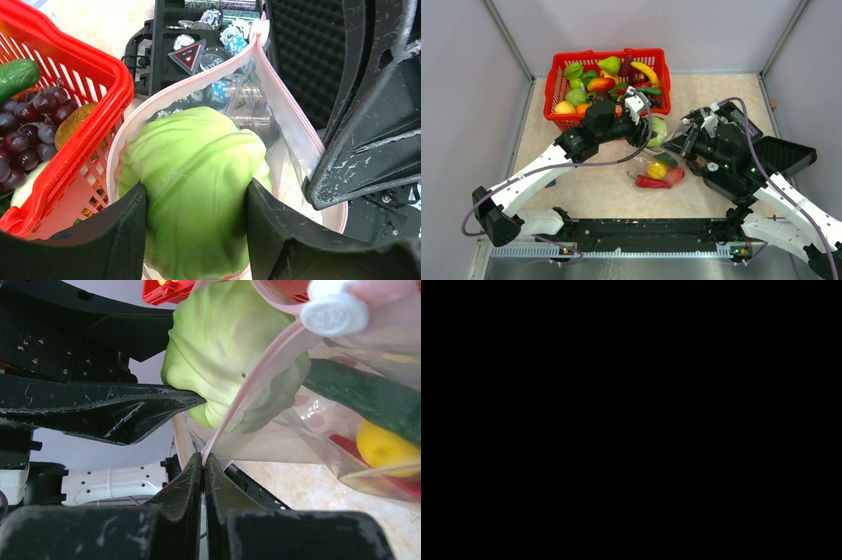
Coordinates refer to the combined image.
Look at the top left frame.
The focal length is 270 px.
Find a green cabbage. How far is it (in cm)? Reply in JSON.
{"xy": [195, 187], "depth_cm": 12.4}
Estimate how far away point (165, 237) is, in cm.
12.6
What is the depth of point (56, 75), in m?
0.290
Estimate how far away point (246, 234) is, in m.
0.138
